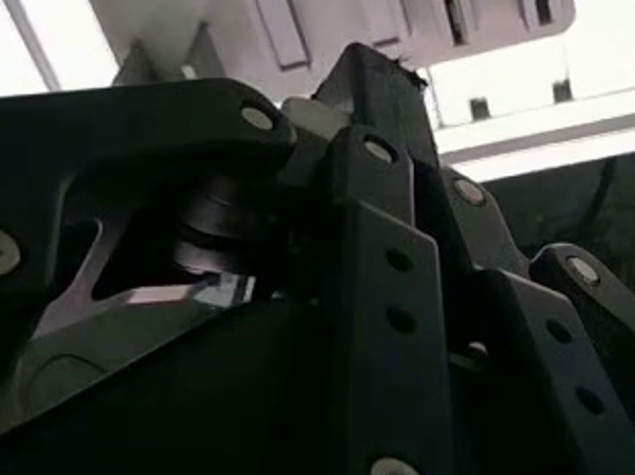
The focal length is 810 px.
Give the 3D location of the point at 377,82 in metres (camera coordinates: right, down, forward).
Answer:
(0.011, -0.030, 0.152)

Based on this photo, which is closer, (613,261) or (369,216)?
(369,216)

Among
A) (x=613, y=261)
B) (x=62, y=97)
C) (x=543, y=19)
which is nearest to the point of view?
(x=62, y=97)

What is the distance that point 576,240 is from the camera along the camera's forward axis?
1.476 meters

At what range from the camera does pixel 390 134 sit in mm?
138

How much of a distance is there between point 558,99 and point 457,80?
0.051 meters

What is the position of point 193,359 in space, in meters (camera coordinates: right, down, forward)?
(-0.012, 0.011, 0.078)

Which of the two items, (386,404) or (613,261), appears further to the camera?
(613,261)

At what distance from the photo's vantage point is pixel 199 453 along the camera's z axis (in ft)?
0.230

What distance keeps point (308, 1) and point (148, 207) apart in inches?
10.50

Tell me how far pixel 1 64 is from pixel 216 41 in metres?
0.110

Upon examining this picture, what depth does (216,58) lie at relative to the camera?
1.200 ft

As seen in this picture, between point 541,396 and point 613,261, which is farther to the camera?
point 613,261

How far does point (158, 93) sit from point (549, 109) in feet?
1.046

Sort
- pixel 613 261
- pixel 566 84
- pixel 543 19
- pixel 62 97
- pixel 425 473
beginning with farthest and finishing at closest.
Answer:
pixel 613 261 > pixel 566 84 > pixel 543 19 > pixel 62 97 > pixel 425 473

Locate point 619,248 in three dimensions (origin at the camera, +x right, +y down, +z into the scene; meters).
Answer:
(0.549, 0.018, 1.482)

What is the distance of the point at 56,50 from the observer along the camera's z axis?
382 millimetres

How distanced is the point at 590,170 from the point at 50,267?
4.618 feet

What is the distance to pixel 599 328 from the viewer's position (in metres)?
0.112

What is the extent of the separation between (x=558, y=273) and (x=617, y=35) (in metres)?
0.286

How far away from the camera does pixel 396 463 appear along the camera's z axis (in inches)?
2.71

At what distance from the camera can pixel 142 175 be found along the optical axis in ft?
0.317

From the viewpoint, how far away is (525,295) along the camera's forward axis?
0.327 ft
